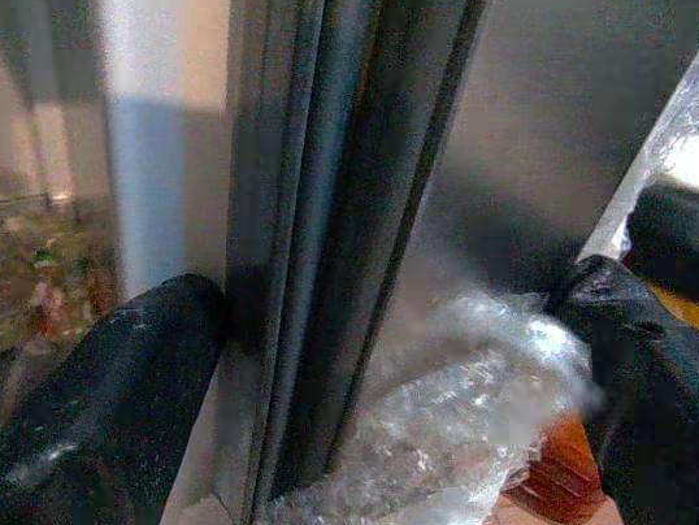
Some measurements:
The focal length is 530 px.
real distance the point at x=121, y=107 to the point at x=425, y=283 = 5 cm.
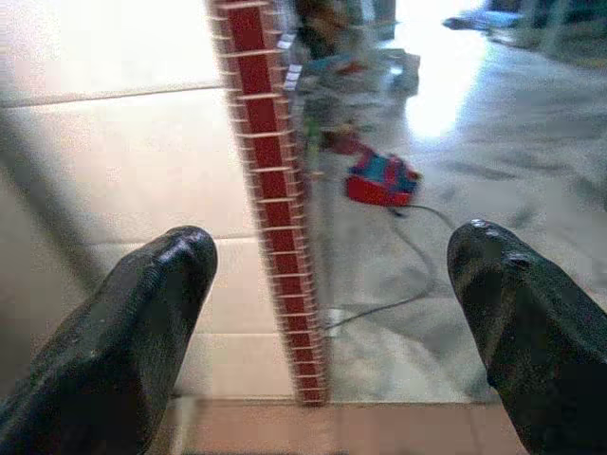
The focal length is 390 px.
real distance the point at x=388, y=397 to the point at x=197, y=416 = 41 cm.
